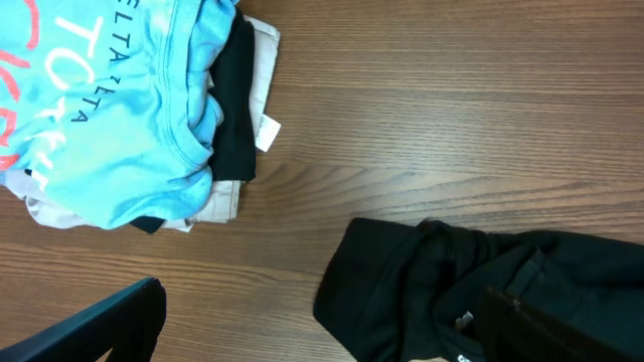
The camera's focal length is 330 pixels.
In order to align with the black fabric seen at (231, 161), should the arm translate left or right? Left, that's it.
What's the along-axis gap between the gripper tips and the black fabric seen at (231, 161)? Close to 22.5 cm.
